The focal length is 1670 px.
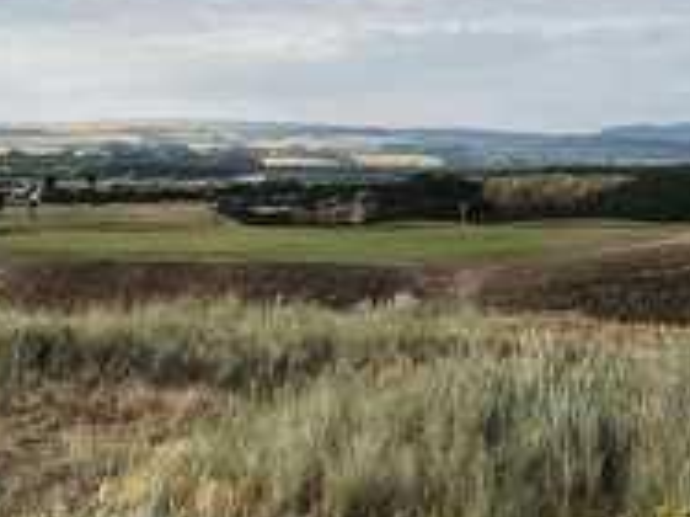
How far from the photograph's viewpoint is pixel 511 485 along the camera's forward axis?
33.1 feet

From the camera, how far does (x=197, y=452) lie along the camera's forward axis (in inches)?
442

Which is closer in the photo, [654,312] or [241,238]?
[654,312]

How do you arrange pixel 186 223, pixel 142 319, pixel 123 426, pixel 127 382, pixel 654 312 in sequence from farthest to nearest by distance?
pixel 186 223 → pixel 654 312 → pixel 142 319 → pixel 127 382 → pixel 123 426

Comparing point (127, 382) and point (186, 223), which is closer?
point (127, 382)

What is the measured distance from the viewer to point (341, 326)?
68.2ft

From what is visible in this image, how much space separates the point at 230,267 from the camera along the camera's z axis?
3546 centimetres

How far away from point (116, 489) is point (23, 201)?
70074 mm

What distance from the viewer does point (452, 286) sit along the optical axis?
3428 cm

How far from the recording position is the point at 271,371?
1745cm

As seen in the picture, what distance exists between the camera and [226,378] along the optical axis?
17283mm

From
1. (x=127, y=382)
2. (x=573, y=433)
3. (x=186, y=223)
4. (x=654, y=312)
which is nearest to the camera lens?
(x=573, y=433)

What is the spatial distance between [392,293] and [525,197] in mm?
31922

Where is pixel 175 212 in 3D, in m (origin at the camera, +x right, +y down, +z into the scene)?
(-6.32, -1.73, 62.60)

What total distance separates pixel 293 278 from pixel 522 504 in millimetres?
23813

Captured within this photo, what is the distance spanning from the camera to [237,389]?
54.4ft

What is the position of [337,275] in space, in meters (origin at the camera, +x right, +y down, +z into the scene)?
(-0.14, 0.34, 34.14)

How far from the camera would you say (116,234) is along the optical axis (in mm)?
45444

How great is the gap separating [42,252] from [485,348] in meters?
22.6

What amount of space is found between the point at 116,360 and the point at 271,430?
22.4 feet

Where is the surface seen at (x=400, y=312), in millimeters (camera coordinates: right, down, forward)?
(820, 782, 24448)

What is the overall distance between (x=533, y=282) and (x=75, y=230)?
55.9ft
